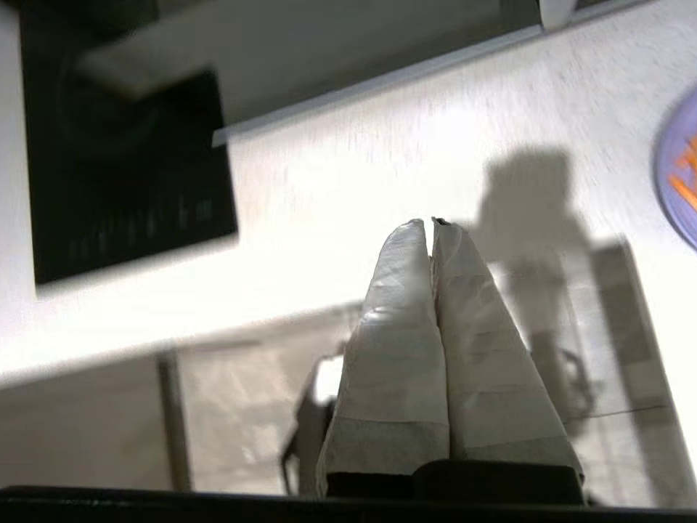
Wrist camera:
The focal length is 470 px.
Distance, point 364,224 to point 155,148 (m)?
0.297

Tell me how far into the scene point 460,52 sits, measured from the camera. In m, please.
0.434

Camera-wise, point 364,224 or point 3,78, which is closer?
point 364,224

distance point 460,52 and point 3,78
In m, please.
0.694

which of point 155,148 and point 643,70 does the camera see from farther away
point 155,148

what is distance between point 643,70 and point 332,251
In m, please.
0.338

